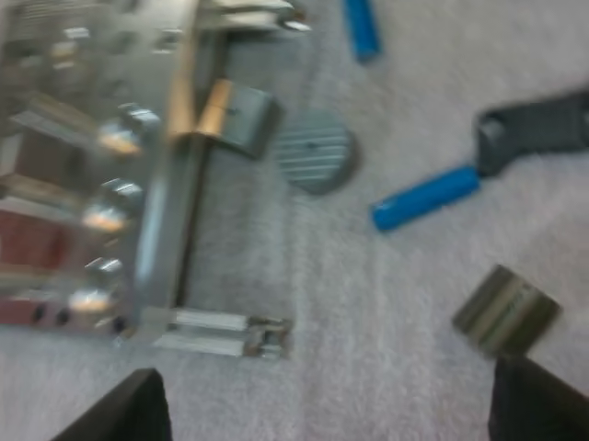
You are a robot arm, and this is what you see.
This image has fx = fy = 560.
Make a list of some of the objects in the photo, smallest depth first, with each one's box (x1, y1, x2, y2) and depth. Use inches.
black tool with blue handle: [372, 91, 589, 231], 12.2 in
blue cylinder: [372, 166, 480, 231], 13.1 in
round gray ribbed knob: [275, 110, 353, 194], 13.8 in
blue cylinder: [343, 0, 381, 62], 14.7 in
small square metal block: [197, 79, 278, 158], 14.7 in

